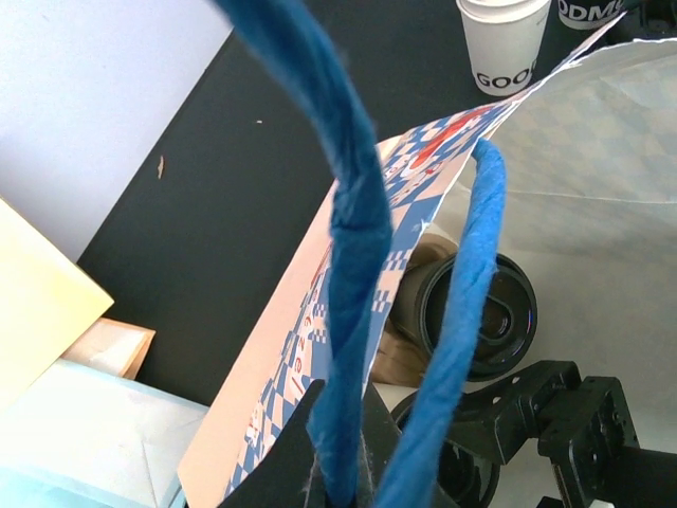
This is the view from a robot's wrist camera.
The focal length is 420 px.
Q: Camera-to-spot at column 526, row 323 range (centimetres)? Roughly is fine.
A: 28 cm
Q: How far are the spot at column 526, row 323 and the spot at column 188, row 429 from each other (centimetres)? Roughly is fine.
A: 33 cm
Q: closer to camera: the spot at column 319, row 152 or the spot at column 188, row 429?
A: the spot at column 188, row 429
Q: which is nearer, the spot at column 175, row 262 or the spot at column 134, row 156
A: the spot at column 175, row 262
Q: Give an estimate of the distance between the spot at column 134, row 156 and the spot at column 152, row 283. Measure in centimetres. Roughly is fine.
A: 22 cm
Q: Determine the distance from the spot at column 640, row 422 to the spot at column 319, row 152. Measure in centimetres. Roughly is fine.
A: 41 cm
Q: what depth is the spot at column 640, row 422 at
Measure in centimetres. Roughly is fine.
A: 31 cm
